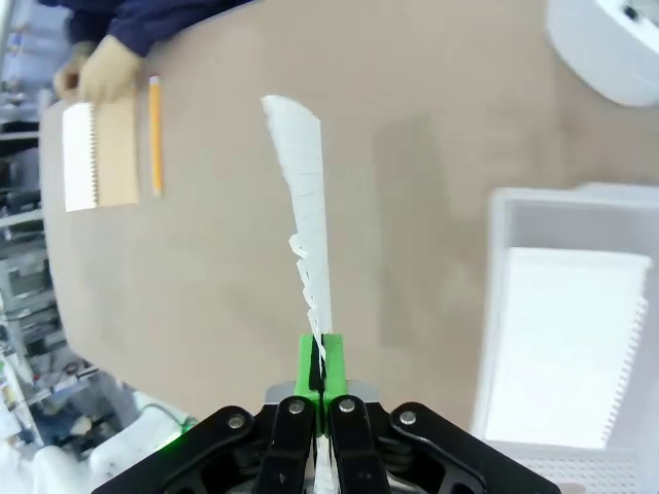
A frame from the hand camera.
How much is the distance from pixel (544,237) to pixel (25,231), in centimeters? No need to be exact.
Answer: 317 cm
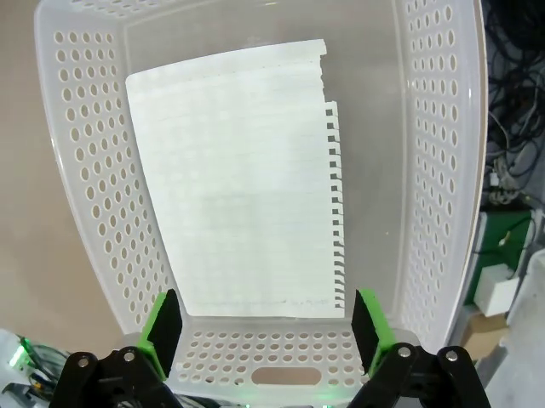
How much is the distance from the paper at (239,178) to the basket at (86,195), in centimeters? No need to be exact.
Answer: 10 cm
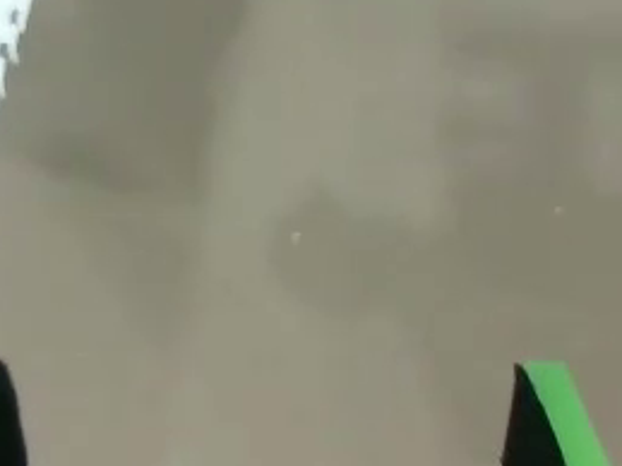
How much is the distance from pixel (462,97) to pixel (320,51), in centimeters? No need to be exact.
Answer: 6 cm
